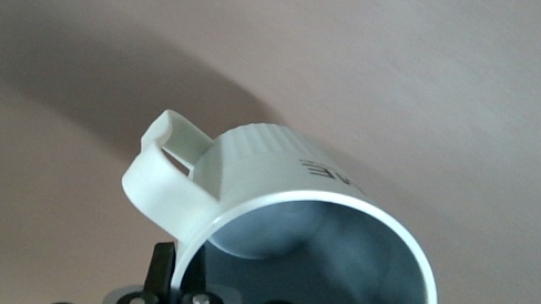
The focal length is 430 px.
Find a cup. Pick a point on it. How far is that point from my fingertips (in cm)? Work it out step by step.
Where the fingertips would meet: pixel (180, 265), depth: about 16.4 cm
Cup: pixel (278, 226), depth: about 19.8 cm
Forward = object depth - fingertip depth = 19.8 - 16.4 = 3.4 cm
Right of the fingertips: about 4.3 cm
Down from the fingertips: about -0.6 cm
Straight-line distance = sqrt(forward^2 + right^2 + down^2) = sqrt(3.4^2 + 4.3^2 + (-0.6)^2) = 5.5 cm
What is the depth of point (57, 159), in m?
0.296
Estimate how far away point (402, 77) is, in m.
0.258
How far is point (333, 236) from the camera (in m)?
0.185
